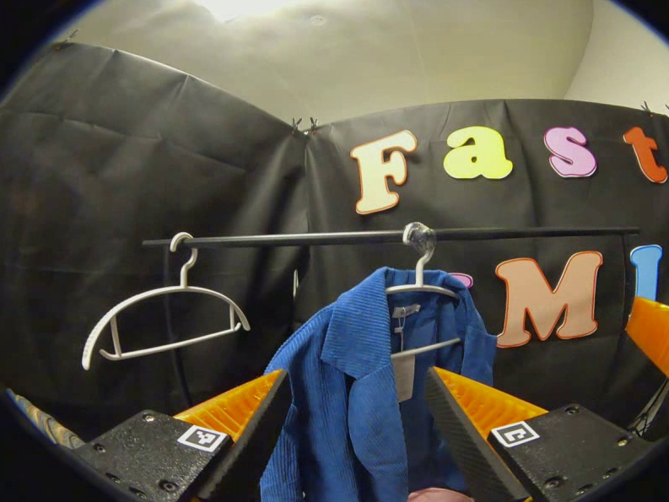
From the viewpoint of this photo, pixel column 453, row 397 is 0.100m away.
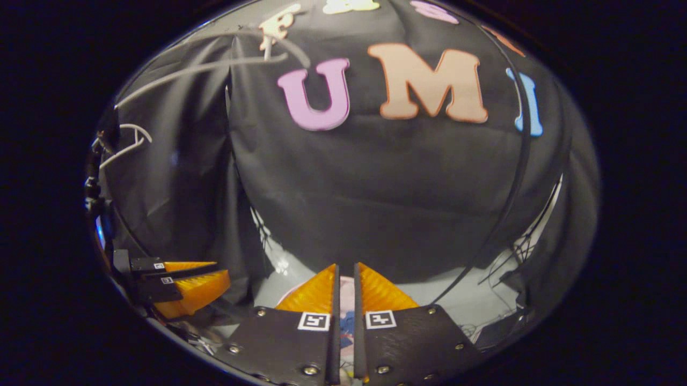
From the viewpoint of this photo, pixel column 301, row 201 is 0.741m away.
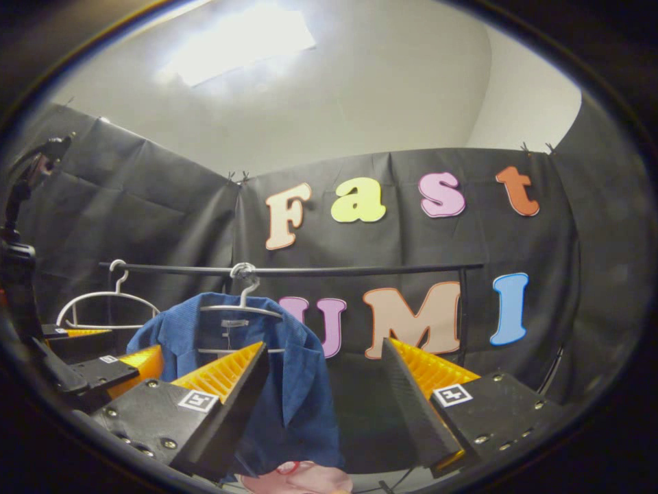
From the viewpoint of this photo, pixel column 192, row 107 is 1.172m away.
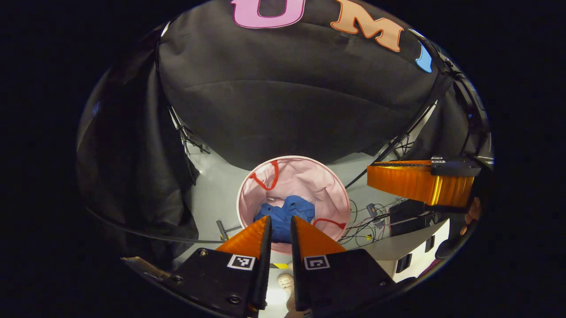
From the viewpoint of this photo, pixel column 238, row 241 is 0.095m away.
